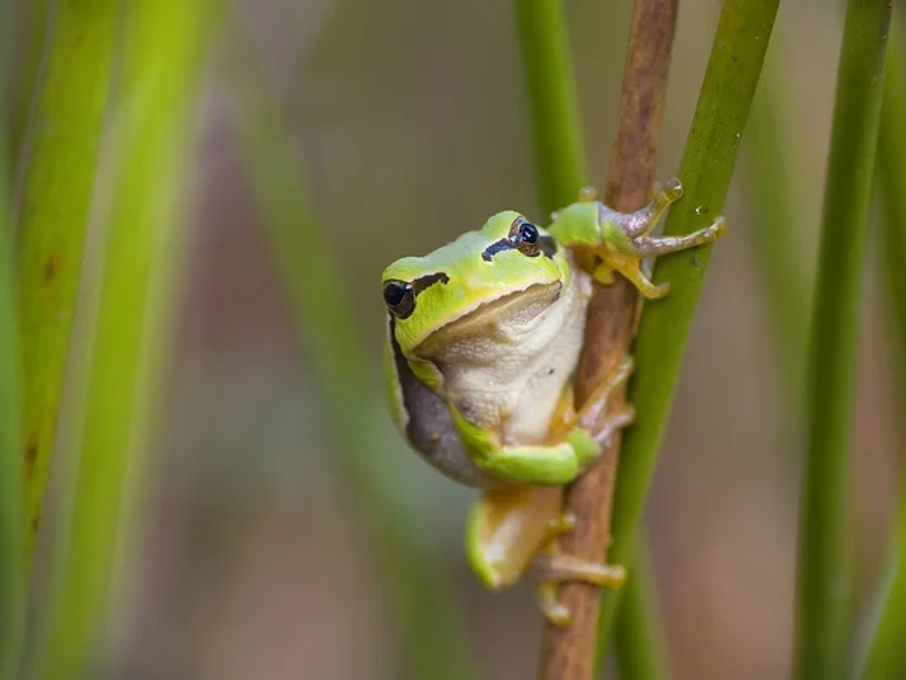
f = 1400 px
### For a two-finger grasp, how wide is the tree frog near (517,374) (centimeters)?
2.4 cm

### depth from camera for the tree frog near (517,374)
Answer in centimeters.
14.5 cm

